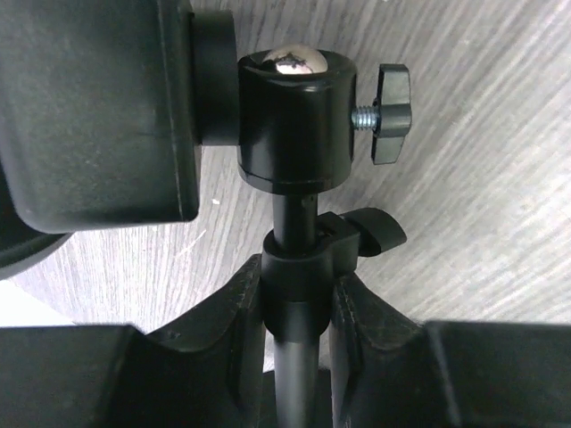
[request] distance the phone stand near (294, 134) and the point at (485, 70)
a) 51mm
b) 29mm
c) 10mm
d) 17mm
[reply] a)
[request] How far off is the point at (356, 20) from the point at (350, 381)?
a) 42mm
b) 21mm
c) 85mm
[reply] c)
[request] In this picture, how far from the camera is the phone stand near (294, 134)?
a) 46mm
b) 83mm
[reply] b)
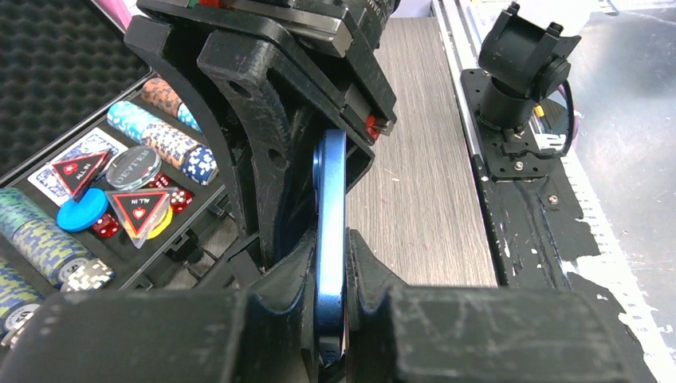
[request] distance the point at (120, 100) and the point at (183, 61)
a) 699mm
b) 416mm
[reply] b)
[request] How far off is the point at (283, 168) from the blue phone near (330, 239)?
a) 43mm
b) 75mm
c) 229mm
d) 131mm
[reply] a)
[request] In this picture, how far from the camera is the blue phone near (330, 239)?
a) 95mm
b) 45mm
[reply] a)
